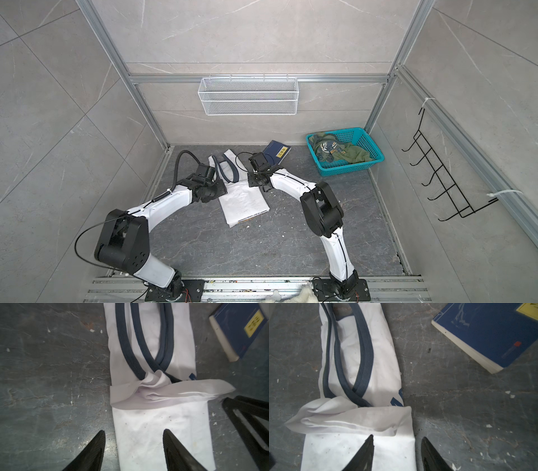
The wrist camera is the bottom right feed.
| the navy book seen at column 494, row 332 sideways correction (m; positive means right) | +0.14 |
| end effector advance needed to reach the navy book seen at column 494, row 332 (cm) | 9 |
